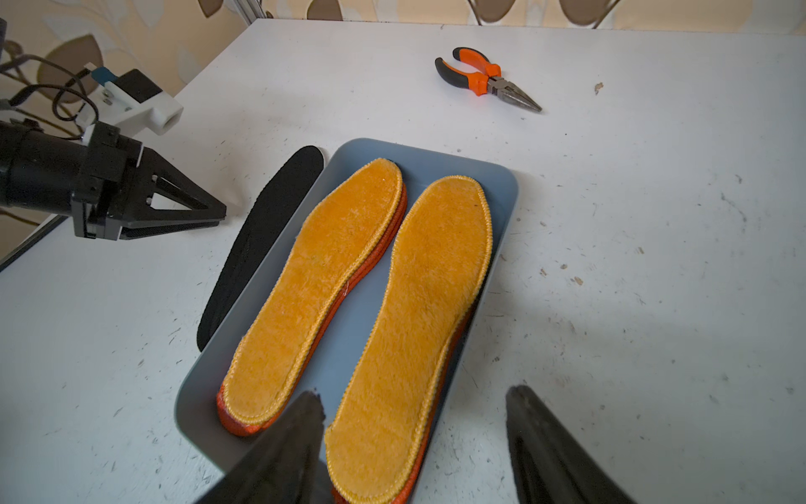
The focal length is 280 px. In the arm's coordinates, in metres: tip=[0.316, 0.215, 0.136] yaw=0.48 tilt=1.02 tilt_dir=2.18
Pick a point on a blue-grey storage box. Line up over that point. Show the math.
Blue-grey storage box: at (502, 174)
Where the gripper would land: (445, 419)
Error right in the picture: about 0.064 m
Error up in the picture: about 0.172 m
Picture right, in the arm's axes = (cos(yaw), sin(yaw)) = (cos(0.48), sin(0.48)) = (0.887, 0.462)
Picture up, in the arm's axes = (-sin(yaw), cos(yaw)) = (-0.462, 0.887)
Move = error right * picture right + error up * picture up = 0.064 * (0.887, 0.462) + 0.172 * (-0.462, 0.887) = (-0.023, 0.182) m
Goal = tip + move = (0.316, 0.215) + (-0.023, 0.182) = (0.293, 0.397) m
Distance to move = sqrt((-0.023)^2 + 0.182^2) = 0.183 m
Already lined up (within 0.02 m)? 0.183 >= 0.02, so no
